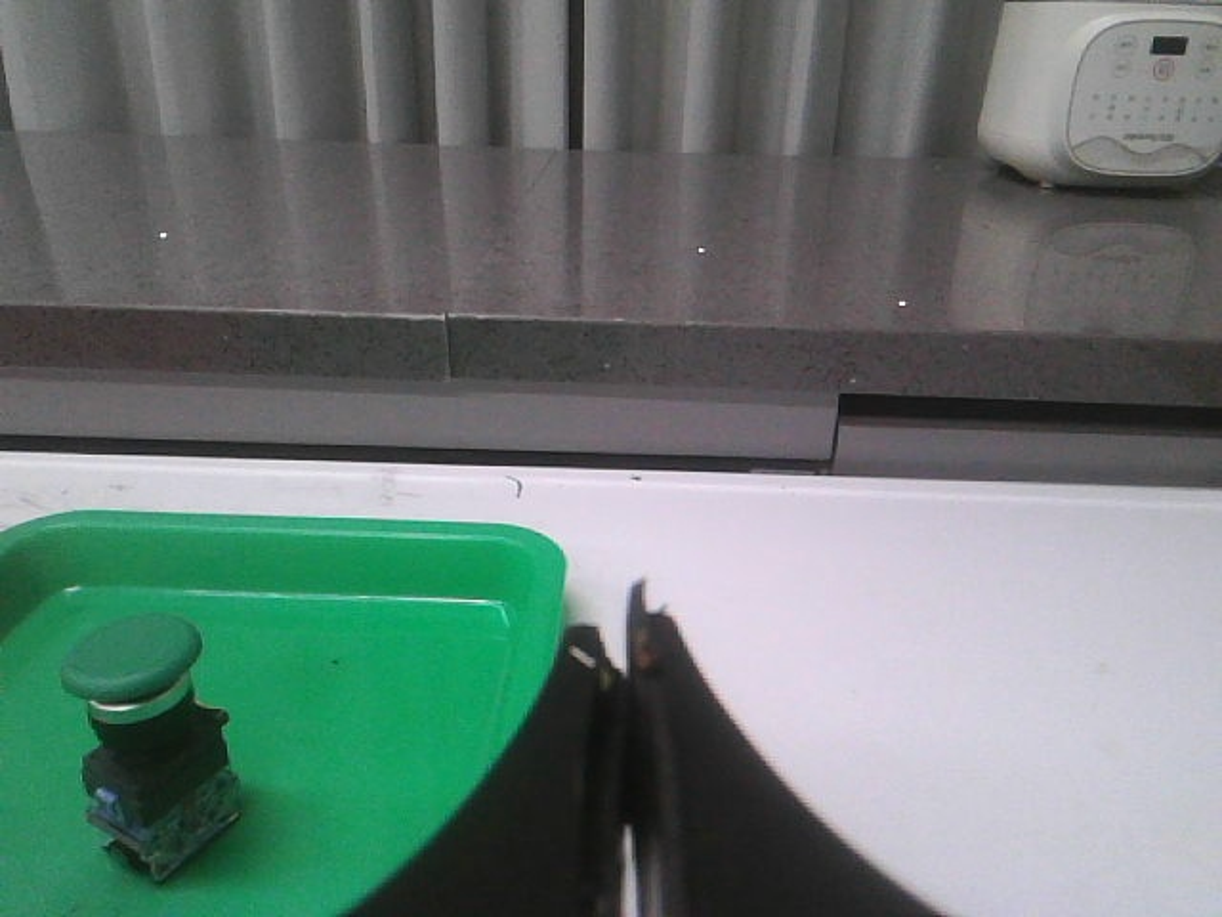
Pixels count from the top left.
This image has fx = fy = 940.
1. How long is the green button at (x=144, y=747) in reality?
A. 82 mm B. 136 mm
A
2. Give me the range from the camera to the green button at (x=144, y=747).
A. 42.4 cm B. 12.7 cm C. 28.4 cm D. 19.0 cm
C
